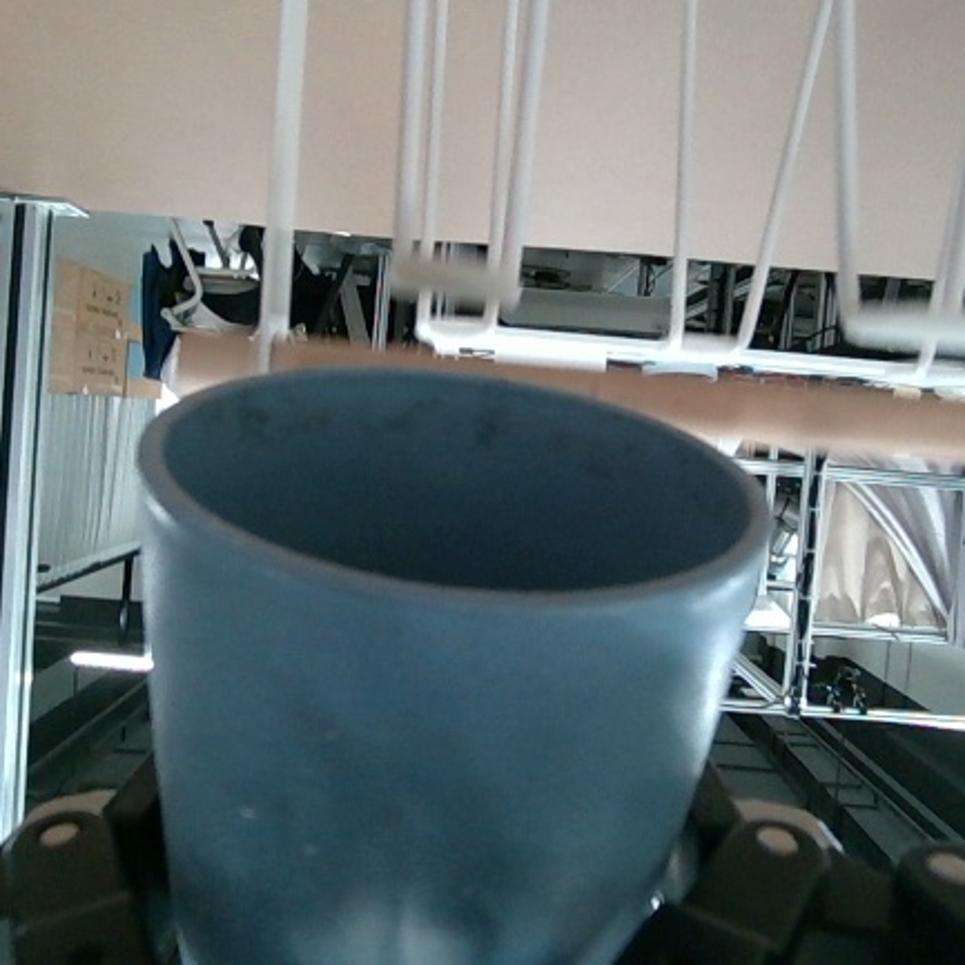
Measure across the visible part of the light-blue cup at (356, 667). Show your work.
Real span ≈ 6.3 cm
Endpoints: (154, 667), (727, 667)
Apparent span = 727 - 154 = 573 px
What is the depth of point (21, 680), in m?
0.830
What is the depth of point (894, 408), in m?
0.175
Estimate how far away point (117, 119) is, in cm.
56.2
